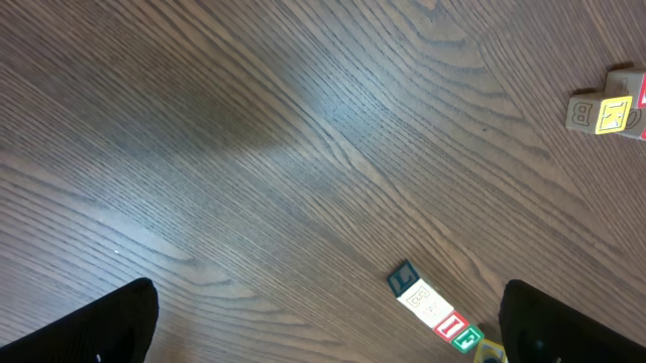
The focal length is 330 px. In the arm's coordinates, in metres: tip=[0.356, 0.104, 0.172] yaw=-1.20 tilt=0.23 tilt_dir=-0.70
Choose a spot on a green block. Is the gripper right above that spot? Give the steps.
Green block: pixel (471, 336)
Going straight down, the gripper lands at: (278, 149)
Gap right in the image ≈ 0.190 m
Gap up in the image ≈ -0.199 m
Image right, in the arm's axes = (cos(yaw), sin(yaw)) = (cos(-1.20), sin(-1.20)) = (0.362, -0.932)
Image up, in the arm's axes = (-sin(yaw), cos(yaw)) = (0.932, 0.362)
Move = gap right × image right + gap up × image up = 0.190 × (0.362, -0.932) + (-0.199) × (0.932, 0.362) = (-0.117, -0.249) m
New position = tip + move = (0.356, 0.104) + (-0.117, -0.249) = (0.239, -0.145) m
Distance to move = √((-0.117)² + (-0.249)²) = 0.275 m
Lined up (within 0.02 m)? 0.275 ≥ 0.02, so no
